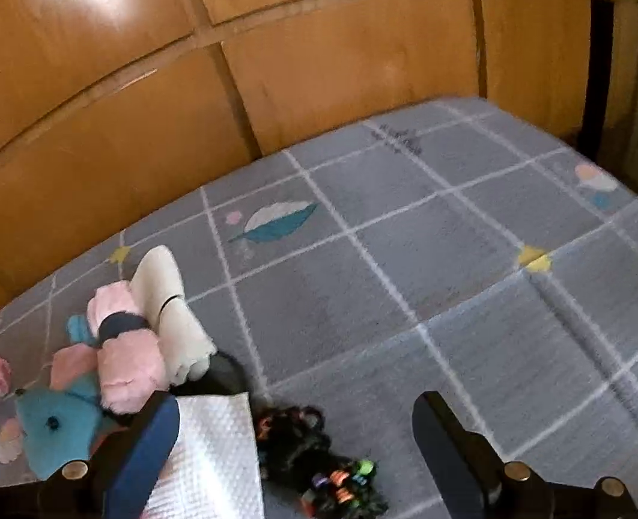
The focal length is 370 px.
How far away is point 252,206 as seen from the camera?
0.355 metres

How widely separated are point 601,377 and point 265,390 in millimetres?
217

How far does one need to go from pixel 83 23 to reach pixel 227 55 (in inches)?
6.52

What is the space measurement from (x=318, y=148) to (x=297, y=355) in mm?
256

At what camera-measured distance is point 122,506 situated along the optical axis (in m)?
0.060

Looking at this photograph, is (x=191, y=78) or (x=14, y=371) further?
(x=191, y=78)

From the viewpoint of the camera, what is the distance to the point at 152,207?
424 millimetres

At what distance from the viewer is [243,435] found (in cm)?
16.3

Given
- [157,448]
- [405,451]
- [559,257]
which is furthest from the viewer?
[559,257]

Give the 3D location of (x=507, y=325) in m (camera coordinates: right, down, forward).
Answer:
(0.122, 0.040, 0.214)

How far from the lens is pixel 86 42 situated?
276 mm

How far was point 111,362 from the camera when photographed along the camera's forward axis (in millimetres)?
199

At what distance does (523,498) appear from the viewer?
0.057m

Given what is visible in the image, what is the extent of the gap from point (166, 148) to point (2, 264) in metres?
0.275

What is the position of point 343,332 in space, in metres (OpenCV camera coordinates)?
(0.017, 0.048, 0.239)

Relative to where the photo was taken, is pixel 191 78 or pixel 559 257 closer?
pixel 559 257

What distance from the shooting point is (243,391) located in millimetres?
219

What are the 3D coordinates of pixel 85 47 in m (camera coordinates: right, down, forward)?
(-0.233, -0.226, 0.279)

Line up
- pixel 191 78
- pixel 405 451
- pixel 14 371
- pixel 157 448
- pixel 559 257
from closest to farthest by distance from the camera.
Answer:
pixel 157 448 < pixel 405 451 < pixel 559 257 < pixel 14 371 < pixel 191 78

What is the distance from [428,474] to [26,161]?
47.2 cm

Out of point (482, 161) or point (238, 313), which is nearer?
point (238, 313)

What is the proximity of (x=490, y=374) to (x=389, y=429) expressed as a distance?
0.226 feet

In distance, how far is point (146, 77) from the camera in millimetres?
331
